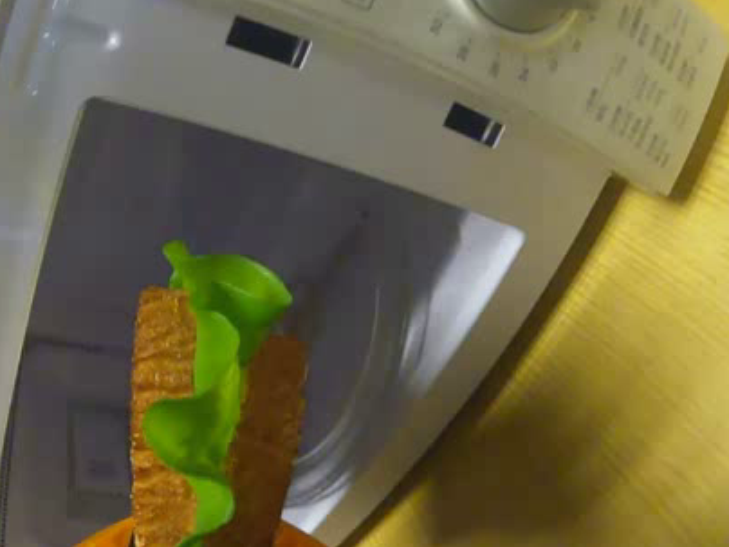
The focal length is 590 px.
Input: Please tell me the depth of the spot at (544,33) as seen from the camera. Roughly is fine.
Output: About 142 mm.
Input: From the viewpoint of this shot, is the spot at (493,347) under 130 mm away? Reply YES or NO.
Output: NO.
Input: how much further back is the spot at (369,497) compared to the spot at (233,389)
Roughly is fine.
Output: About 215 mm.
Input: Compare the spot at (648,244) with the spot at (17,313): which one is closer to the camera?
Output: The spot at (17,313).
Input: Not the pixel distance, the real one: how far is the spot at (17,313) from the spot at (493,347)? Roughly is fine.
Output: About 206 mm.
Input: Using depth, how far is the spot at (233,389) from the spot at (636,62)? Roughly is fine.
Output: About 168 mm.
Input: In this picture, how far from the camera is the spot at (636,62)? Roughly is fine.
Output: About 165 mm.
